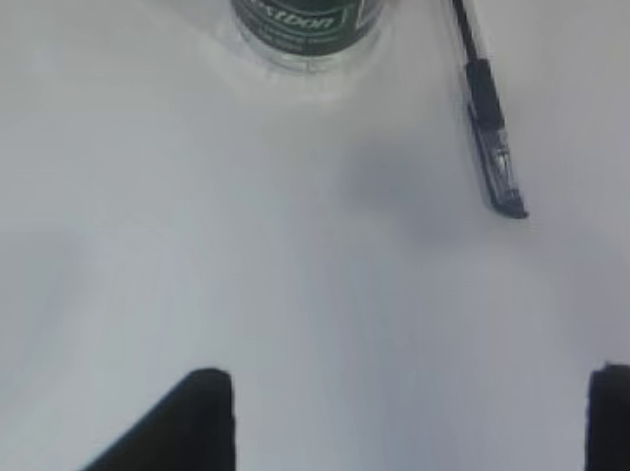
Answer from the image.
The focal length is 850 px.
Q1. Find the depth of the pen seen at 484,105. (Unit: centimeters) Return JSON.
A1. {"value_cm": 34.9}

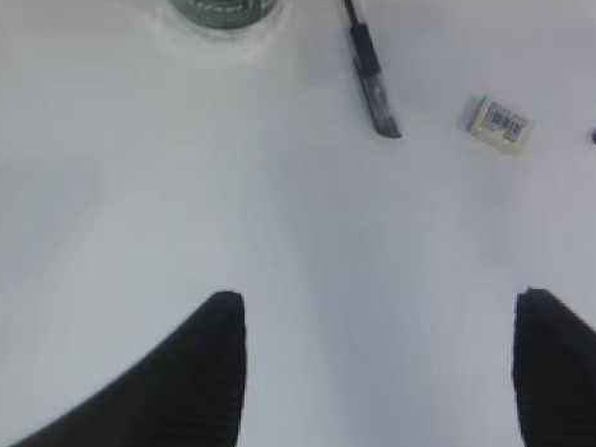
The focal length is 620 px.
Q2. Find the depth of the pen seen at 367,66. (Unit: centimeters) Return JSON.
A2. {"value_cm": 34.4}

